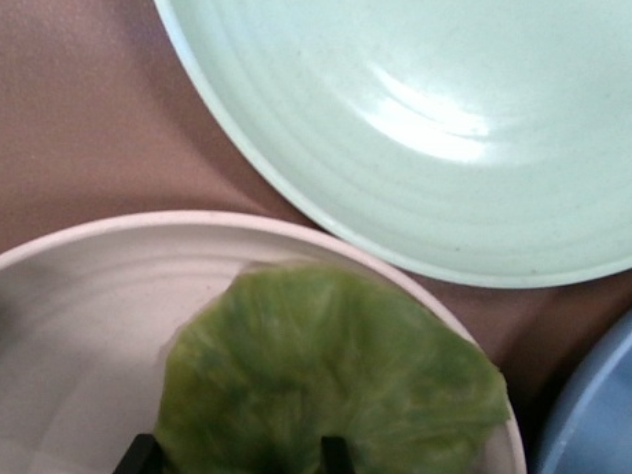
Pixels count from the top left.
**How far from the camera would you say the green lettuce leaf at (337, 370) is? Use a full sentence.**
From the lens, the green lettuce leaf at (337, 370) is about 5.7 in away.

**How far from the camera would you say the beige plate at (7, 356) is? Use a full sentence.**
From the lens, the beige plate at (7, 356) is about 5.3 in away.

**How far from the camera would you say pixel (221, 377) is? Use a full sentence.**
From the lens, pixel (221, 377) is about 5.6 in away.

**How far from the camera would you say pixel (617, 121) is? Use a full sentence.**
From the lens, pixel (617, 121) is about 6.4 in away.

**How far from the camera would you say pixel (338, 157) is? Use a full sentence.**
From the lens, pixel (338, 157) is about 5.6 in away.

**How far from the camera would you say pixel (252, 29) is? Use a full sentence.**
From the lens, pixel (252, 29) is about 5.3 in away.

